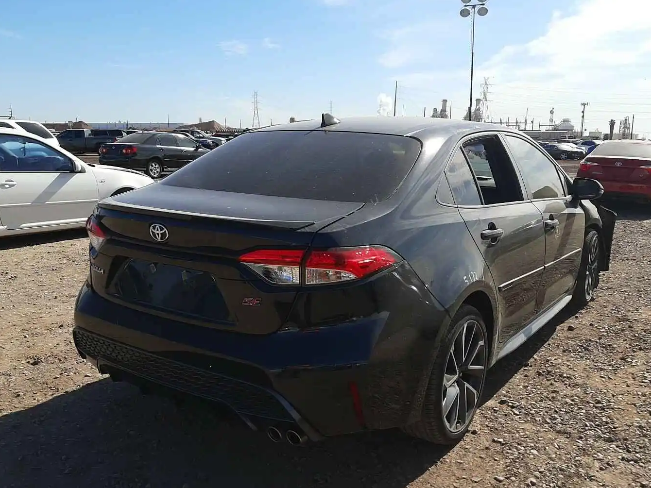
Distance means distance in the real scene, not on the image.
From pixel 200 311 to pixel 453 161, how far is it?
160cm

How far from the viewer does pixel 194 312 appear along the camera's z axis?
256 cm

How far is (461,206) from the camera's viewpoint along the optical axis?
10.3ft

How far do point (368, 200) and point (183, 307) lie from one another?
954mm

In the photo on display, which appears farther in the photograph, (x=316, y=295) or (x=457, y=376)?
(x=457, y=376)

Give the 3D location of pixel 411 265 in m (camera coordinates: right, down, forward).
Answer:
(0.37, 0.10, 2.60)

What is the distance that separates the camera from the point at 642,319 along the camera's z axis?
16.8ft

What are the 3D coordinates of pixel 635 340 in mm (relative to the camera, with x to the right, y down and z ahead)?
(2411, 753, 4635)

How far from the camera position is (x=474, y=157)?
11.8 ft

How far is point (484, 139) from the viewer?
12.4 feet

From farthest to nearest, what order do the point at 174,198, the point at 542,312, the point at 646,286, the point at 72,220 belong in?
the point at 72,220
the point at 646,286
the point at 542,312
the point at 174,198

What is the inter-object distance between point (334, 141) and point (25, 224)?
5788 millimetres

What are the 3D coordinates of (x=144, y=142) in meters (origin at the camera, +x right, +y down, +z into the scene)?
(-5.95, -3.35, 19.86)

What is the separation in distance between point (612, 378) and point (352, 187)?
7.77ft

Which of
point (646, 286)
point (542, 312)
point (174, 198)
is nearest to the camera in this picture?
point (174, 198)

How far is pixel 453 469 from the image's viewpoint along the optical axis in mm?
2899

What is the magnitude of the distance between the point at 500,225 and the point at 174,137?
18.9 metres

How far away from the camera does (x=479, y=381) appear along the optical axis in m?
3.21

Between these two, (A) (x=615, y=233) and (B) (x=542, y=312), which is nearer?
(B) (x=542, y=312)

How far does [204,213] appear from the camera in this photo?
2.59m

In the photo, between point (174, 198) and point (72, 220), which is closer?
point (174, 198)

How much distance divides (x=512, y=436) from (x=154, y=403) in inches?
79.4

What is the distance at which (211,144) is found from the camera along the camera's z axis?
3319cm
